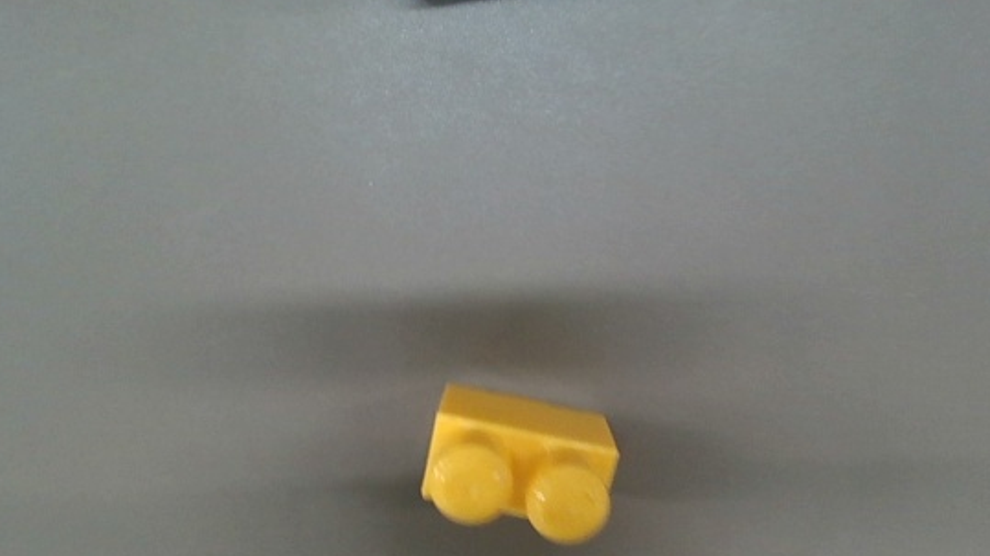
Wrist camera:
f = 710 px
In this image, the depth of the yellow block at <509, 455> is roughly 24 cm.
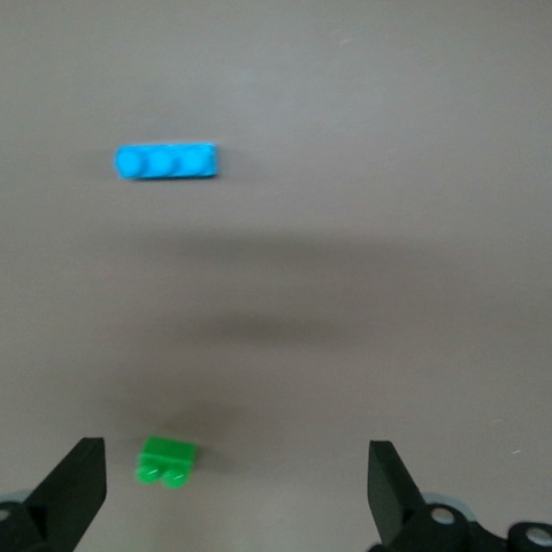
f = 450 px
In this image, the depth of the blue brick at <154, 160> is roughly 43 cm.
